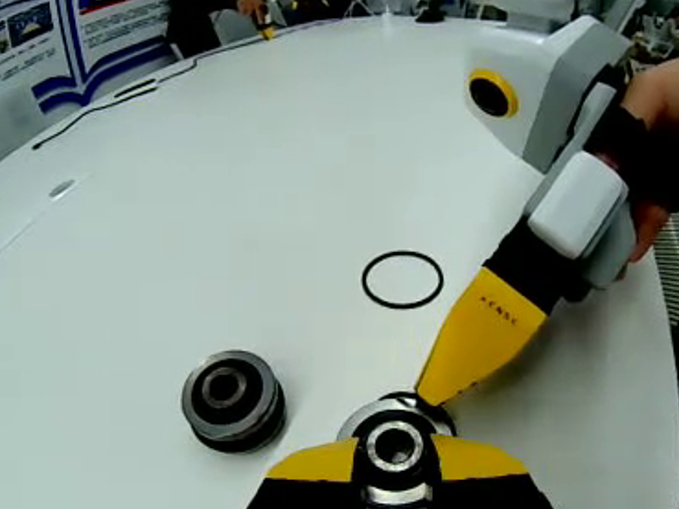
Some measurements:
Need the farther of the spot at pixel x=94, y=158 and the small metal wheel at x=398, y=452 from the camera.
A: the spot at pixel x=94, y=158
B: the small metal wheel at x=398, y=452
A
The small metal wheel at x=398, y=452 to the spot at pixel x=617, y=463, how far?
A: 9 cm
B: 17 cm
A
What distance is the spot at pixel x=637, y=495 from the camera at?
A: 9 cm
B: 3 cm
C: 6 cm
A
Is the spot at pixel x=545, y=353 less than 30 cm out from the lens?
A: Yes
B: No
A
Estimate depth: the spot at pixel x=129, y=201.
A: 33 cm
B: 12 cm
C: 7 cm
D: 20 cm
A
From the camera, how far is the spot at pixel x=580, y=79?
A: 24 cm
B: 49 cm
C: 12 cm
C
